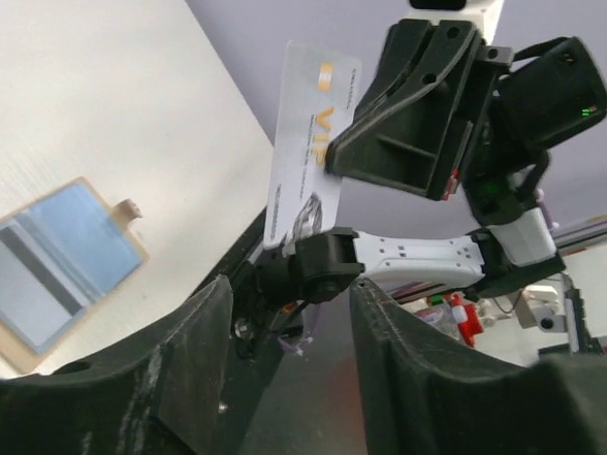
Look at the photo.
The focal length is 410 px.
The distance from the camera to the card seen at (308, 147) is 183 mm.
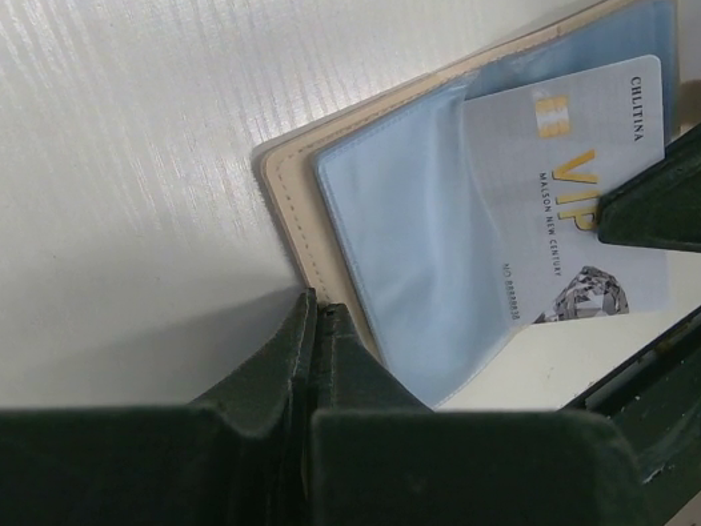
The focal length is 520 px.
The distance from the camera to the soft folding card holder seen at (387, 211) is 146 mm.
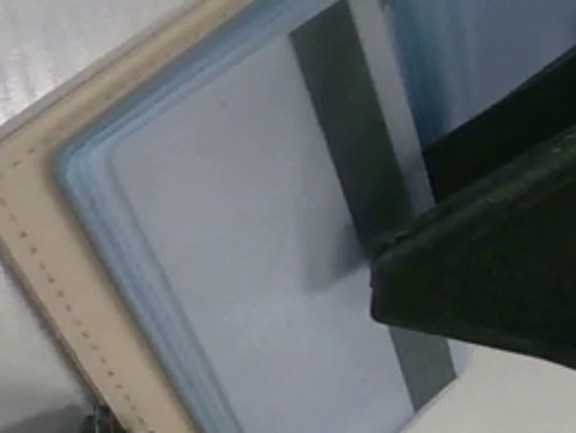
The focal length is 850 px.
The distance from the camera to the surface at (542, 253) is 130 mm.
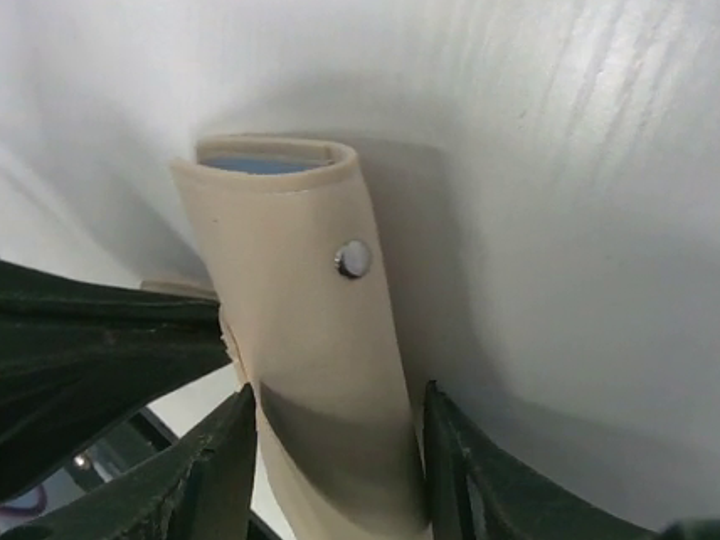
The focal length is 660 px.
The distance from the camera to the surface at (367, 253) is 122 mm.
